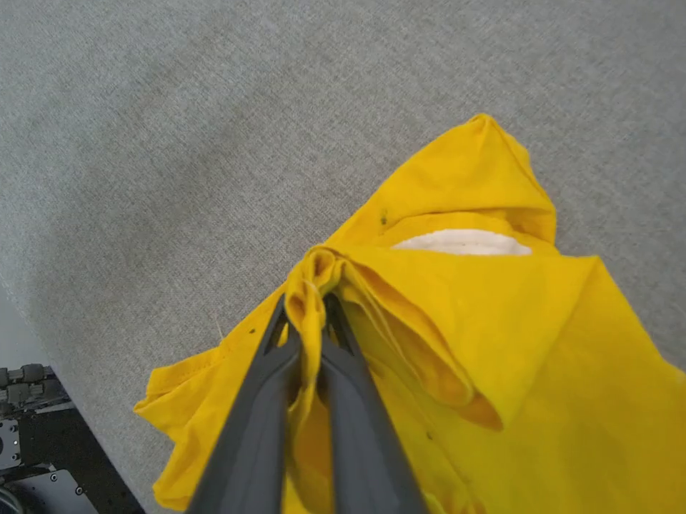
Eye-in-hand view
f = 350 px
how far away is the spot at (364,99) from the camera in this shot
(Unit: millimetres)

Around 161 millimetres.

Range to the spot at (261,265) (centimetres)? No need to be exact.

15 centimetres.

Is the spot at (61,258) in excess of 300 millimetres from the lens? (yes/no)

No.

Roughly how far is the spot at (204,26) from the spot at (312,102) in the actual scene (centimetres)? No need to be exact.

Looks like 9 centimetres.

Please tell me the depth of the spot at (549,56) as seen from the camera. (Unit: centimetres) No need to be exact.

The camera is 15 centimetres from the spot at (549,56).

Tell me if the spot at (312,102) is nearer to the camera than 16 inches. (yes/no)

Yes.

